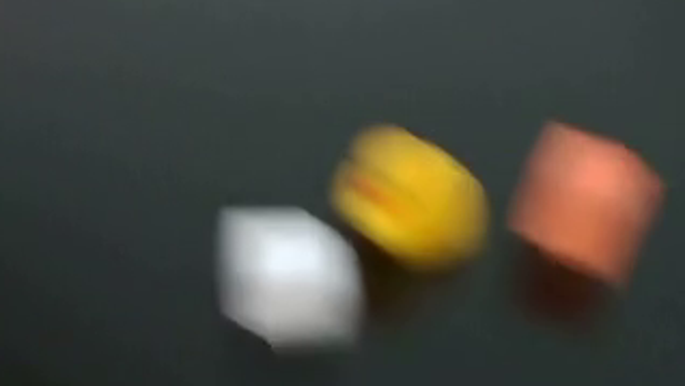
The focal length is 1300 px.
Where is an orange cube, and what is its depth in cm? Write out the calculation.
Location: (589, 197)
Endpoints: (560, 261), (612, 140)
Size in pixels = sqrt((612 - 560)^2 + (261 - 140)^2) = 132 px
Real size ≈ 5.0 cm
Depth = focal length * real size / size in pixels = 1300 * 5.0 / 132 = 49.2 cm
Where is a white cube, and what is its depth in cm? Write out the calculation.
Location: (287, 268)
Endpoints: (218, 278), (358, 278)
Size in pixels = 358 - 218 = 140 px
Real size ≈ 5.0 cm
Depth = focal length * real size / size in pixels = 1300 * 5.0 / 140 = 46.4 cm
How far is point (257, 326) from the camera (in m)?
0.44
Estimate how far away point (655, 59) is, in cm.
62.1
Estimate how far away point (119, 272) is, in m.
0.45
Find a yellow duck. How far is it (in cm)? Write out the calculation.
Location: (408, 197)
Endpoints: (381, 246), (445, 151)
Size in pixels = sqrt((445 - 381)^2 + (246 - 151)^2) = 115 px
Real size ≈ 4.3 cm
Depth = focal length * real size / size in pixels = 1300 * 4.3 / 115 = 48.6 cm
